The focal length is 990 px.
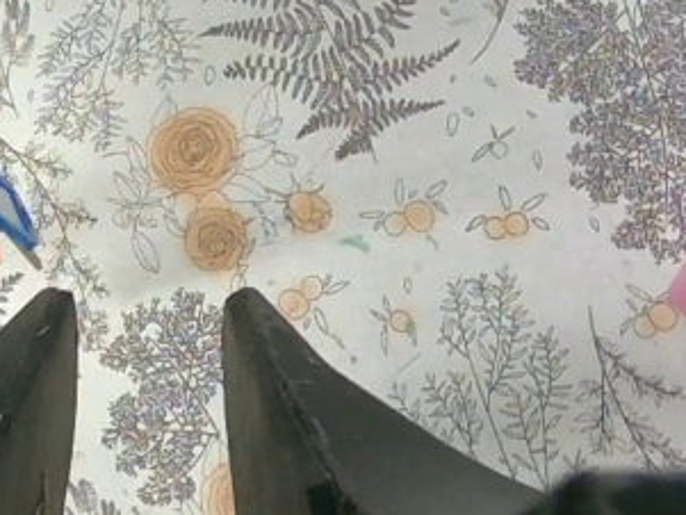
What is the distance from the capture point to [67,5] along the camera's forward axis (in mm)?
444

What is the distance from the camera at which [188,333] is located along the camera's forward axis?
40.1cm

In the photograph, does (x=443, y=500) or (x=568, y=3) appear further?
(x=568, y=3)

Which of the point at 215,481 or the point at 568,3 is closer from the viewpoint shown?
the point at 215,481

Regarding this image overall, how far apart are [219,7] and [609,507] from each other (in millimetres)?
423

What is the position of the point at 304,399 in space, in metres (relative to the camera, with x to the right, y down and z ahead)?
(-0.004, 0.014, 0.101)

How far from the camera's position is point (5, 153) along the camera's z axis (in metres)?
0.428

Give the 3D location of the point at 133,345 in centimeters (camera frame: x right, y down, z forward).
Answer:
(-8.7, 3.6, 40.2)

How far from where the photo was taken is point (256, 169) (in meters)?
0.417

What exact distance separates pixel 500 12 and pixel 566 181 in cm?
7.8

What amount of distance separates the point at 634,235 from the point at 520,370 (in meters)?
0.067

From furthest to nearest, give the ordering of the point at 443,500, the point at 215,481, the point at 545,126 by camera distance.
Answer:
1. the point at 545,126
2. the point at 215,481
3. the point at 443,500

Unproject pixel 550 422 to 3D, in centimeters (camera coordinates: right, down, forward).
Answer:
(7.3, 5.9, 38.4)

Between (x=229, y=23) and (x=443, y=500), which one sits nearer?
(x=443, y=500)

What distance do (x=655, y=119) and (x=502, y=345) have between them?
0.107 m

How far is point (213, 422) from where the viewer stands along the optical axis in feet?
1.285

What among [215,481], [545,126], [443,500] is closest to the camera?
[443,500]

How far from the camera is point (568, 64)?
1.369 feet

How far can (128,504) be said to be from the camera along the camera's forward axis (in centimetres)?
38.6

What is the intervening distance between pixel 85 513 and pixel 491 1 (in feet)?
0.882

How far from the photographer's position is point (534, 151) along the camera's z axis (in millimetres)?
409

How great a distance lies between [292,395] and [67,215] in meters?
0.338

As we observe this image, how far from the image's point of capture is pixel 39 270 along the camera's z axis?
1.355 ft
